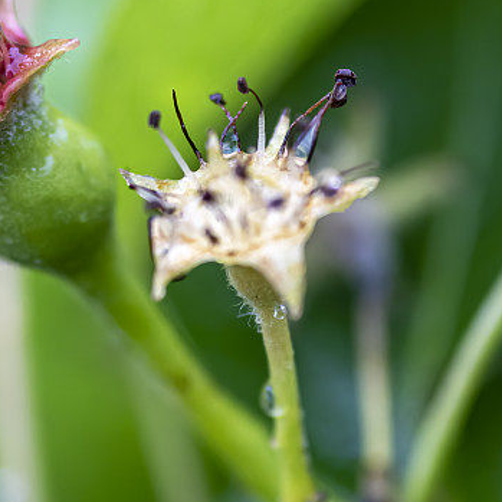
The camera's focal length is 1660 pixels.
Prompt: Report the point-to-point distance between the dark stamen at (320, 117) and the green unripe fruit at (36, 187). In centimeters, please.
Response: My estimate is 1.3 centimetres.

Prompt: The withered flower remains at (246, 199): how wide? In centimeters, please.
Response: I'd estimate 1.1 centimetres.

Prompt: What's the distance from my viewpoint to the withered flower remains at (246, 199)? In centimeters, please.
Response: Around 7.0 centimetres.

